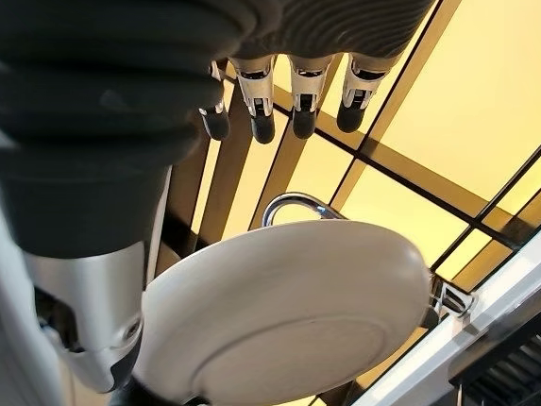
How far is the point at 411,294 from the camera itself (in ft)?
0.738

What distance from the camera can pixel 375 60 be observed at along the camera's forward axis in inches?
4.29

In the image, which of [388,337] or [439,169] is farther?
[439,169]

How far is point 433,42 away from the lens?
69.3 centimetres

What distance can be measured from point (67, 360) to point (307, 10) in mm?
112

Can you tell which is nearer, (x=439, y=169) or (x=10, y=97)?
(x=10, y=97)

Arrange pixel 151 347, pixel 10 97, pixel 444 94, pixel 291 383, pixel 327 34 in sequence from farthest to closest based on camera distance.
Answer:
pixel 444 94, pixel 291 383, pixel 151 347, pixel 327 34, pixel 10 97

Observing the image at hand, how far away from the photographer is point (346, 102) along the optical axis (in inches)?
6.62

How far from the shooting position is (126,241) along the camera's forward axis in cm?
6.6

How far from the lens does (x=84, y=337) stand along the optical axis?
0.242 feet

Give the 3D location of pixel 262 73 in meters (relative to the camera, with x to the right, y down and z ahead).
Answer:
(-0.003, -0.057, 0.134)

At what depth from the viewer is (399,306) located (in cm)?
22.8

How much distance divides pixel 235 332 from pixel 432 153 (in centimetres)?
75.3

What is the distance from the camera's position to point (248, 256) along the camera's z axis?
18.1cm

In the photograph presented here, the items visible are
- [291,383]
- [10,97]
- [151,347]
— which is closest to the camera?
[10,97]

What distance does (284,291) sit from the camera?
0.633ft

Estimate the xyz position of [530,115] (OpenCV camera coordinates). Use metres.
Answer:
(0.545, -0.183, 0.646)

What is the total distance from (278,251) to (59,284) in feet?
0.425

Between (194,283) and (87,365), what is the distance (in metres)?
0.104

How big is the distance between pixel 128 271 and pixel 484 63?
82.4 centimetres

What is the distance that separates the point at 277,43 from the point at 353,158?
83.7cm

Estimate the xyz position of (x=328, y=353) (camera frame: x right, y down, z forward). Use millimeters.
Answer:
(48, 126, 245)

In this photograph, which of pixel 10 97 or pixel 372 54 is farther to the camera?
pixel 372 54
